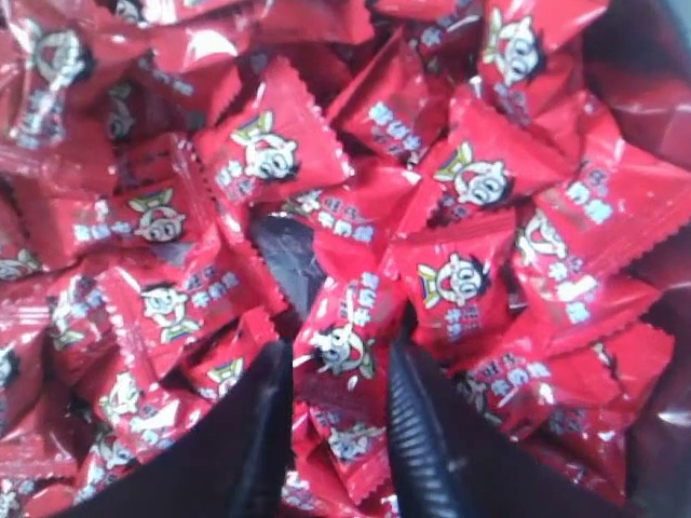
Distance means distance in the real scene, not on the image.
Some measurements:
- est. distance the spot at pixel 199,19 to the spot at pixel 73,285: 76 millimetres.
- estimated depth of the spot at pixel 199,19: 109 millimetres.
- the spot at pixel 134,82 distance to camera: 125 millimetres.
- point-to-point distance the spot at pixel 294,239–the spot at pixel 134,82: 54 millimetres.
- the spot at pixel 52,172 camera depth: 121 millimetres.
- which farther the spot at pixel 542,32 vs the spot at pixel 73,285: The spot at pixel 73,285.
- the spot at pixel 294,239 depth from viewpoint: 144 millimetres.
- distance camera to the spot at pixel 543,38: 97 millimetres.
